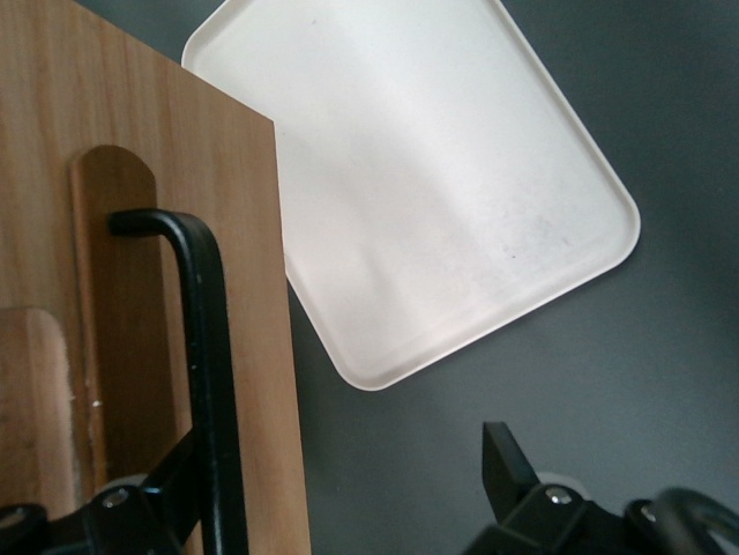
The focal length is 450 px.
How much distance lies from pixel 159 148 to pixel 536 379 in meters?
0.311

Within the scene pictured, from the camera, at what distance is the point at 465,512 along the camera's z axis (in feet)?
1.244

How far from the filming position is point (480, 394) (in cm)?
36.9

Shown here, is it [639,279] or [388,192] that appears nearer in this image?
[639,279]

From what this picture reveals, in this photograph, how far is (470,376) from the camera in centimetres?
37.1

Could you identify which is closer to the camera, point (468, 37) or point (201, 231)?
point (201, 231)

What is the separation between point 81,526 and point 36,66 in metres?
0.119

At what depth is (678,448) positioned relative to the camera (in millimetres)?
324

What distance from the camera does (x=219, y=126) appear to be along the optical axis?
0.195 m

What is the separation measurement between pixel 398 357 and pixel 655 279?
0.680 feet

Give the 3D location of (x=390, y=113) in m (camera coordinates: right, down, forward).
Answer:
(0.014, -0.140, 0.380)

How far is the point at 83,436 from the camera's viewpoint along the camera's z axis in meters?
0.121

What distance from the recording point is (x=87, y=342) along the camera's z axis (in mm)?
124

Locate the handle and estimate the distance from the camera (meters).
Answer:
(208, 347), 0.120 meters

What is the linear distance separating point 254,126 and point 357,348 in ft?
0.761

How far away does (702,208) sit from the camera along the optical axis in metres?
0.310

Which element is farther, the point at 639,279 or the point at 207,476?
the point at 639,279

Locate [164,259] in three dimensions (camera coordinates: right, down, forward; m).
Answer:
(-0.073, -0.006, 0.153)
